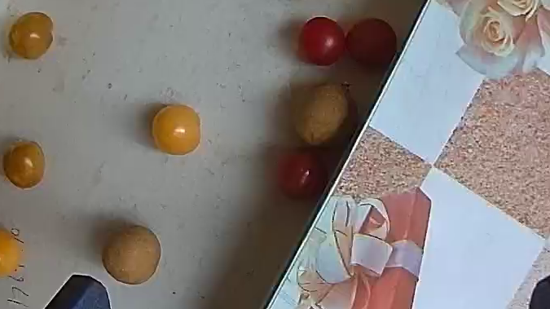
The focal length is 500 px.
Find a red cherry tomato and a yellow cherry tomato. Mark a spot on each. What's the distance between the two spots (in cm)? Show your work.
Red cherry tomato: pixel (323, 35), depth: about 20.2 cm
Yellow cherry tomato: pixel (173, 123), depth: about 19.9 cm
Gap in the image plane: about 7.1 cm
Depth gap = 20.2 - 19.9 = 0.3 cm
Total distance = sqrt(gap in the image plane^2 + depth gap^2) = sqrt(7.1^2 + 0.3^2) = 7.1 cm
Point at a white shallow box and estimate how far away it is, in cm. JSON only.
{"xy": [182, 16], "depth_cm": 22.1}
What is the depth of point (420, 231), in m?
0.211
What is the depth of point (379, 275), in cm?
21.0
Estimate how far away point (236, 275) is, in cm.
21.0
